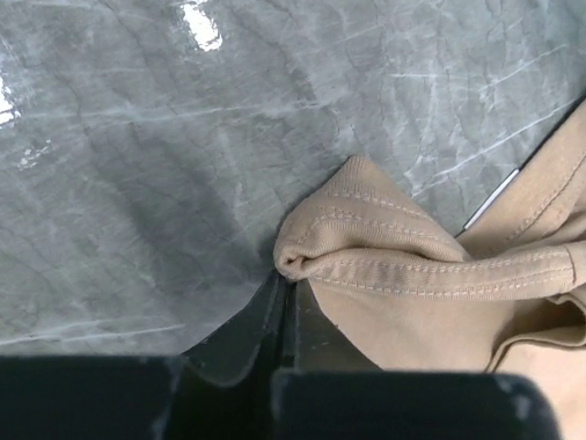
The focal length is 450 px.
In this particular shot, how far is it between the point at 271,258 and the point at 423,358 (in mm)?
87

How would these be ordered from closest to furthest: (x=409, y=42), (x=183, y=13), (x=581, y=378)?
(x=183, y=13)
(x=409, y=42)
(x=581, y=378)

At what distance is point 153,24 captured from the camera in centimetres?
11.5

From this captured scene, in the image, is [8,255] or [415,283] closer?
[8,255]

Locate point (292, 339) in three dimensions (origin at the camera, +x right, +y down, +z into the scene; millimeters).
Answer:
(0, 24, 89)

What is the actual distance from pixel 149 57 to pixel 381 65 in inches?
2.66

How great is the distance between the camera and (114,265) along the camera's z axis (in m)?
0.14

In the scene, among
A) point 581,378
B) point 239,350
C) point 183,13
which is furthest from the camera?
point 581,378

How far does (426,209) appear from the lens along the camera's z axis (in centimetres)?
16.5

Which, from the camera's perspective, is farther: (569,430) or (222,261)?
(569,430)

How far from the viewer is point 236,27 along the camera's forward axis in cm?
12.2

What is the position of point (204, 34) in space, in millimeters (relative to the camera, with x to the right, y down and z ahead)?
(-23, -49, 120)

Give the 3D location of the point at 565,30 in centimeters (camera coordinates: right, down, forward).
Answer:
(9.6, -6.7, 15.6)

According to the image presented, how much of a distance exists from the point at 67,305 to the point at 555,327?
0.20 meters

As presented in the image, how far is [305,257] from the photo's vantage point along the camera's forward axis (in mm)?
149

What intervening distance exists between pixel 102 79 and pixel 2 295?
0.07 metres

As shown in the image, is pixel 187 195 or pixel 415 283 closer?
pixel 187 195

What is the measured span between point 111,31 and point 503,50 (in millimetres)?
122

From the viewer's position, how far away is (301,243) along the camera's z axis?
144 mm

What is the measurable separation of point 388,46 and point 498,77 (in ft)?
0.15

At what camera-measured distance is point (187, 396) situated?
0.132 feet

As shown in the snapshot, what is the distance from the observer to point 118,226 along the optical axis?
5.19 inches

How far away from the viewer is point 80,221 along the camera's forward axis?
0.13 m
